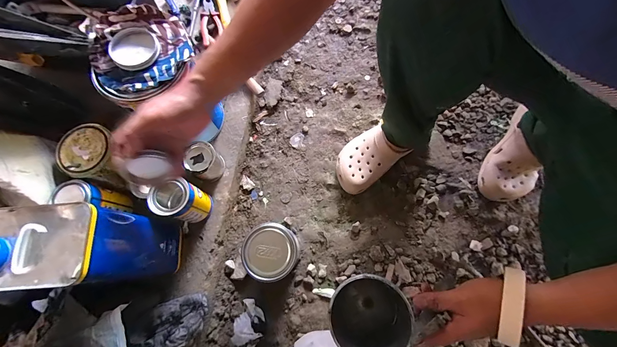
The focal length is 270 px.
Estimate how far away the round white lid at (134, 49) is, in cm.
46.7
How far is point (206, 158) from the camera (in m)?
0.560
